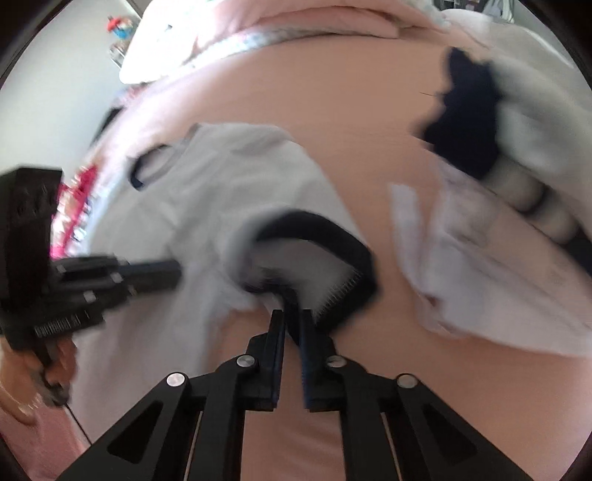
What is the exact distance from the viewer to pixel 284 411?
14.8cm

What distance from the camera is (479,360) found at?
10.3 centimetres

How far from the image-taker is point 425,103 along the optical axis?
195 mm

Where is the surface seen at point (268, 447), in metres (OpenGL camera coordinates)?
(-0.022, -0.158, -0.140)

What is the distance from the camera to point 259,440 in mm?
144

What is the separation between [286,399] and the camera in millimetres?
151

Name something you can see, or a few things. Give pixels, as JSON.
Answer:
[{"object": "navy sleeve cuff", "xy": [333, 259]}]

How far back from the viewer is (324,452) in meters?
0.126

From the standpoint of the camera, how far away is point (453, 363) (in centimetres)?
11.0

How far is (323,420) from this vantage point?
5.38 inches
